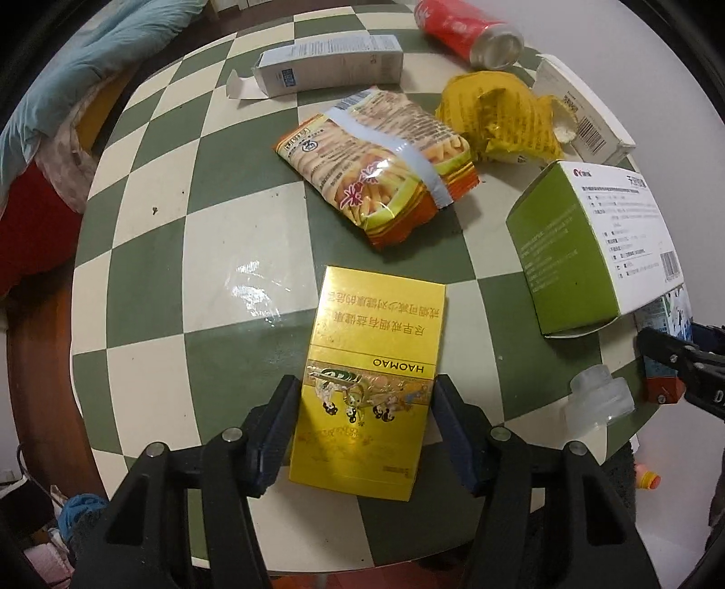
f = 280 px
What depth would a depth sensor at the camera report for the checked round table seen at (x=150, y=281)? No need to be exact.
Approximately 16 centimetres

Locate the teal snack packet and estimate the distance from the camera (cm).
Not in frame

Where in the image can you see the gold HAOMAO cigarette box?
(x=372, y=376)

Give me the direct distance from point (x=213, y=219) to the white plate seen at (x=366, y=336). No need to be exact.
Not in this picture

Would you say point (x=236, y=355) lies more than 20 centimetres from where the camera is?
No

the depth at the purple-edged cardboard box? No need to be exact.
Not in the image

